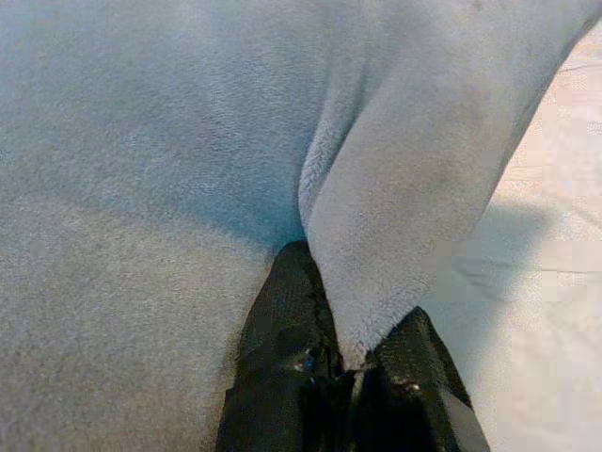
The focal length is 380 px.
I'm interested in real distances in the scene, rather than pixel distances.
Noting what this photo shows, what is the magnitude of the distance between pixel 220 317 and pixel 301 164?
0.131ft

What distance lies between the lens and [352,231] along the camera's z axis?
74 millimetres

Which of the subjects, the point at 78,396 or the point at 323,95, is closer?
the point at 78,396

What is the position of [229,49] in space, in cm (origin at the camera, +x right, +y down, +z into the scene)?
(-1.7, -4.2, 9.3)

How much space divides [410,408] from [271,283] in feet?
0.10

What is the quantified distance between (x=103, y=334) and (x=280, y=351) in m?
0.03

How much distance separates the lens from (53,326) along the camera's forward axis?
66 millimetres

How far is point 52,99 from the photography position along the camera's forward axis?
0.08 m

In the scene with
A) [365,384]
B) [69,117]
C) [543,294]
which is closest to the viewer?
[365,384]

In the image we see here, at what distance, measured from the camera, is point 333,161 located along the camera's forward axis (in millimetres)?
90

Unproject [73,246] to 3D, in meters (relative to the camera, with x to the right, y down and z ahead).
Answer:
(-0.044, 0.005, 0.074)

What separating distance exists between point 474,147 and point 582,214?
0.28 m

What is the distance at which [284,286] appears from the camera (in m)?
0.07

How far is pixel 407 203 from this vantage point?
0.240ft

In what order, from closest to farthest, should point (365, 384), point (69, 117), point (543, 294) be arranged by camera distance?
point (365, 384)
point (69, 117)
point (543, 294)

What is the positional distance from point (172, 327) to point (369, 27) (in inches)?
3.34

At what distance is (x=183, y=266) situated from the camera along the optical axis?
8.0 cm

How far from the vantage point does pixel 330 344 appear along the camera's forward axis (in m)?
0.06

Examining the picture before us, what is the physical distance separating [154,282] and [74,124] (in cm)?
3.9

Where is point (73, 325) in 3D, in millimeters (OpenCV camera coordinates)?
(-40, 18, 67)

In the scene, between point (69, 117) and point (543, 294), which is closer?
point (69, 117)

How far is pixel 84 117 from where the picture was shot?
0.273ft

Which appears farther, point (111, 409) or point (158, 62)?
point (158, 62)
